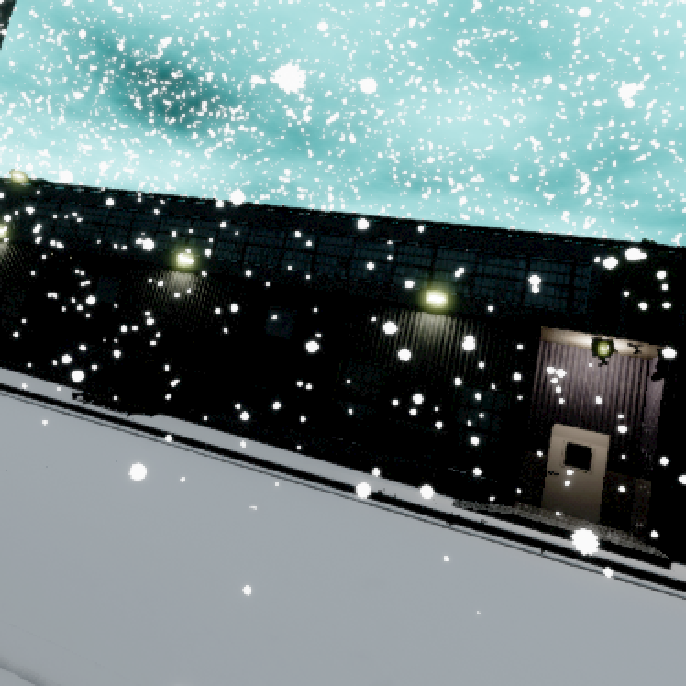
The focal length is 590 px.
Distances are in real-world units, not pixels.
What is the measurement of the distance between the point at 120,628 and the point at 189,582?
1.45 m

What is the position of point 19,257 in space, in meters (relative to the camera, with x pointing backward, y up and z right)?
(-22.83, 3.59, -13.66)

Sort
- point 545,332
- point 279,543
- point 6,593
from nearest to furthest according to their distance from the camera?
point 6,593 < point 279,543 < point 545,332

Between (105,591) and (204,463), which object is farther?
(204,463)

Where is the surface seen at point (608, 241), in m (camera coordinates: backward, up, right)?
(-17.40, 2.97, 7.26)

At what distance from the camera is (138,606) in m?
5.03

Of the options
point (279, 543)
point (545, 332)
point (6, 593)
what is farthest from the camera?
point (545, 332)

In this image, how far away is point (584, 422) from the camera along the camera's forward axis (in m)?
18.9

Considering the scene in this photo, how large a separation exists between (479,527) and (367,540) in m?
3.68

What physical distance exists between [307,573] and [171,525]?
1878 millimetres

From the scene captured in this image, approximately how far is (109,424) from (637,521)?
564 inches

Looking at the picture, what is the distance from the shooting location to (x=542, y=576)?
11.2 m

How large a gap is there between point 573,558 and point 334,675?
33.0ft

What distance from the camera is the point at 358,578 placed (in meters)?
7.79

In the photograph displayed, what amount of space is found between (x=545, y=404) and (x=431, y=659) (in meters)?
14.4

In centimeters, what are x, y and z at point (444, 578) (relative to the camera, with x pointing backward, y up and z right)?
(-907, -328, 135)

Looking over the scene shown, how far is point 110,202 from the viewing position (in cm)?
686

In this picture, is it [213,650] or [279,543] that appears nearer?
[213,650]

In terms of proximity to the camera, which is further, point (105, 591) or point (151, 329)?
point (151, 329)

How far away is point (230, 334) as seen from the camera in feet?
65.4

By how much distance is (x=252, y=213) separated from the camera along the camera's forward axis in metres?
20.4

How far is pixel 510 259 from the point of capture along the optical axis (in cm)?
1824

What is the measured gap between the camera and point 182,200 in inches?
835
